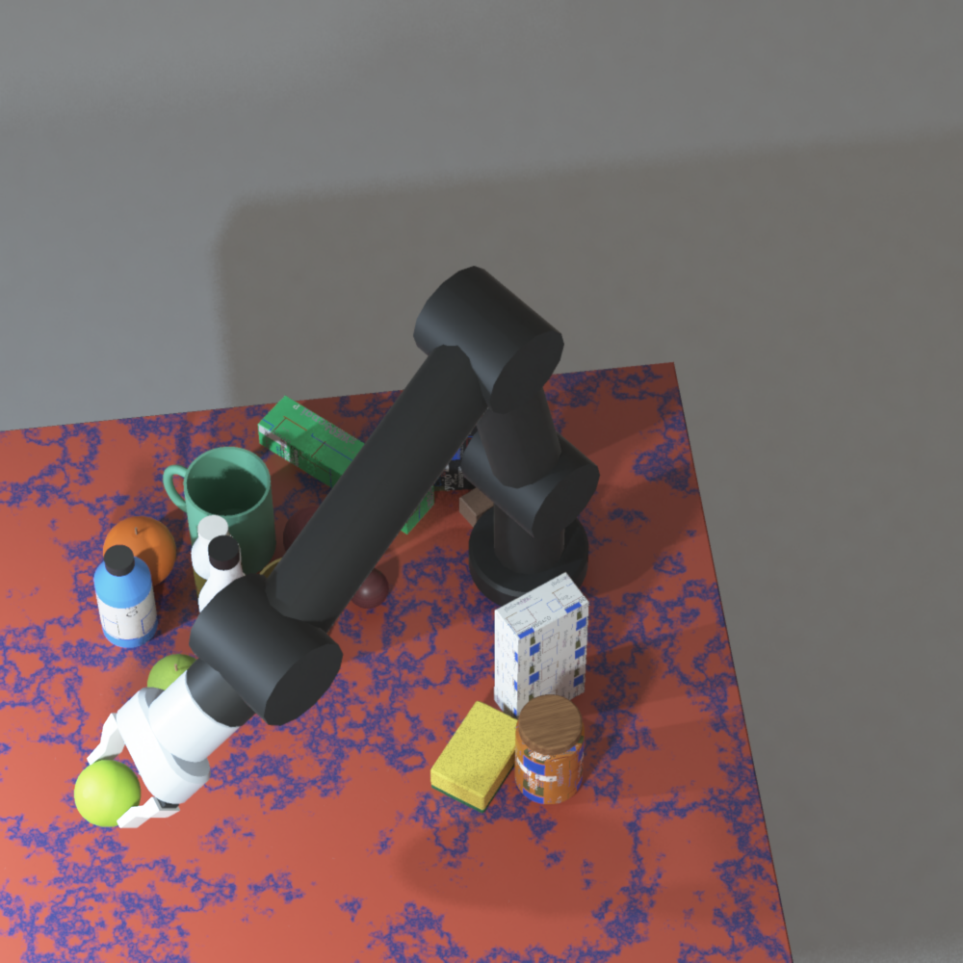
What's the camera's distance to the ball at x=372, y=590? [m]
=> 3.31 m
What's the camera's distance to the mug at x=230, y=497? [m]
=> 3.39 m
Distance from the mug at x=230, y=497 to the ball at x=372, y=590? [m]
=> 0.19 m
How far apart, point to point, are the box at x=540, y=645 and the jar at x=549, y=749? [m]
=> 0.10 m
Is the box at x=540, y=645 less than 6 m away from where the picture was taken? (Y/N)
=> Y
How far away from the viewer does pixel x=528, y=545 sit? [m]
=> 3.28 m
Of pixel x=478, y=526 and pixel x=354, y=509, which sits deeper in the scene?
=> pixel x=478, y=526
